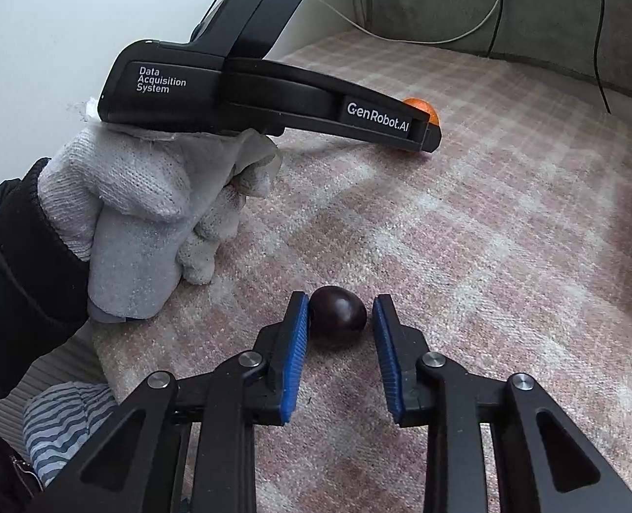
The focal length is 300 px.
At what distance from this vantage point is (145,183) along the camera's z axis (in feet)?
0.30

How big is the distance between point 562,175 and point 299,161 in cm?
18.4

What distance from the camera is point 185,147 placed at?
0.10 meters

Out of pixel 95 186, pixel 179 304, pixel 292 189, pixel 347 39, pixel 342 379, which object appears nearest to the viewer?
pixel 95 186

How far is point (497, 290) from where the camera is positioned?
0.390 feet

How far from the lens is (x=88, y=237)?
10.5cm

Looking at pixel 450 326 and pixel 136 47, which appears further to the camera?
pixel 450 326

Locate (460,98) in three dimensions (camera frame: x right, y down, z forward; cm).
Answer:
(12.6, -13.6, 21.5)

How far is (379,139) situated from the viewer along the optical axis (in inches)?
4.07

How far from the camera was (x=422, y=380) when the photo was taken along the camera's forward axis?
7.3cm

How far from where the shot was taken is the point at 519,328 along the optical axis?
0.349ft

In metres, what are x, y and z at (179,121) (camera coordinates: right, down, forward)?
(-0.044, -0.041, 0.081)

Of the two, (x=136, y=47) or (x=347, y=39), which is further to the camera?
(x=347, y=39)

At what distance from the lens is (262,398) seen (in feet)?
0.23

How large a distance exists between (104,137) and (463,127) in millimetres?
225

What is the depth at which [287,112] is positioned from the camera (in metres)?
0.08

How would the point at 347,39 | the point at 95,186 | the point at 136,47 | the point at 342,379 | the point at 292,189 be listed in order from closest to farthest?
the point at 136,47 → the point at 95,186 → the point at 342,379 → the point at 292,189 → the point at 347,39

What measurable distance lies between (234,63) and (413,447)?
0.14m

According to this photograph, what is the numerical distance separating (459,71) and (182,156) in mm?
289

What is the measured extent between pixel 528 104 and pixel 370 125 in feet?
0.70

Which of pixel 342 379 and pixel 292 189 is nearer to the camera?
pixel 342 379

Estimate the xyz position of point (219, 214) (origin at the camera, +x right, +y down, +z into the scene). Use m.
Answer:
(-0.044, -0.018, 0.132)

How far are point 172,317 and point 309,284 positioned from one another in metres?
0.08
